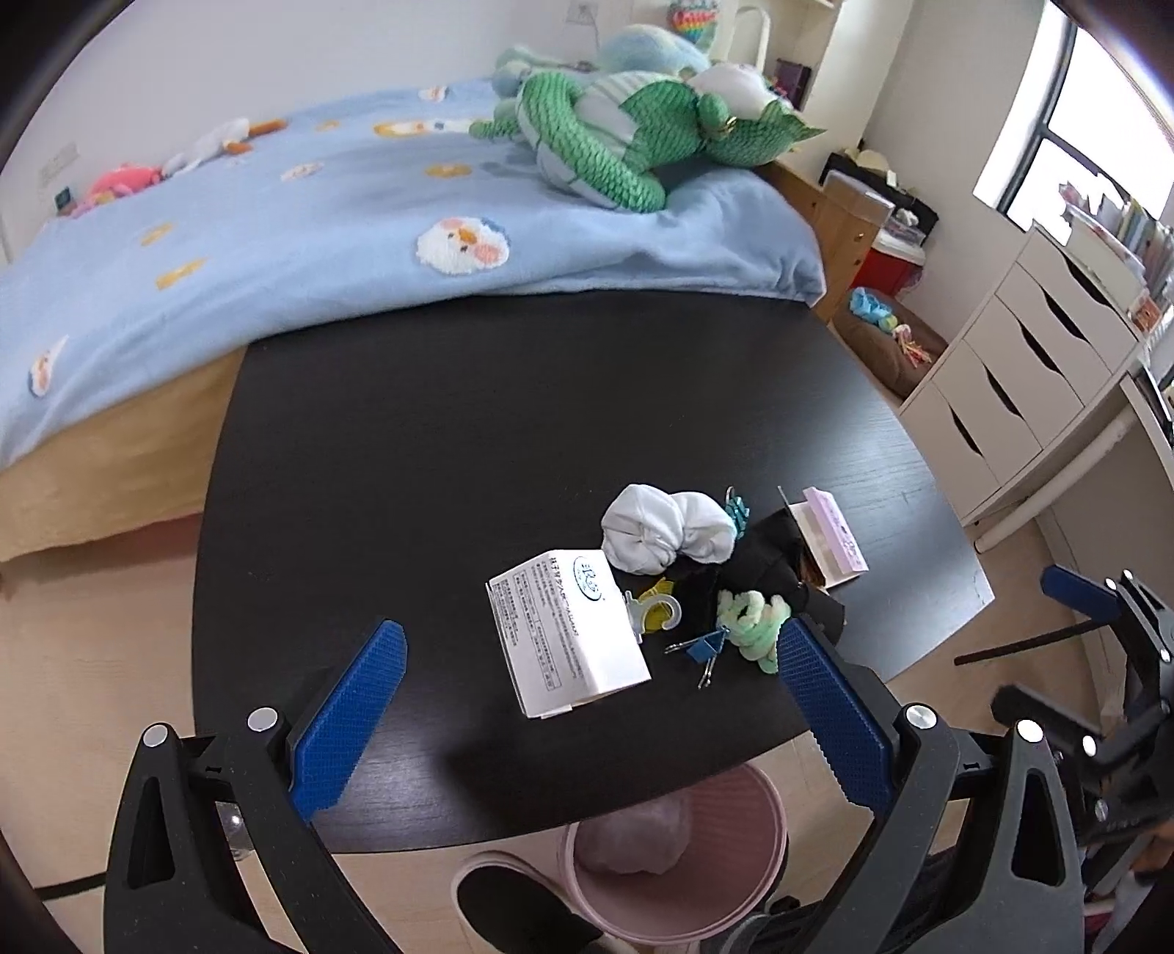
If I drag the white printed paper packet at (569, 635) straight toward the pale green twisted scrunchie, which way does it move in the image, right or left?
Right.
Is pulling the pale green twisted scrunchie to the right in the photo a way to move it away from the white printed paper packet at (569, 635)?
Yes.
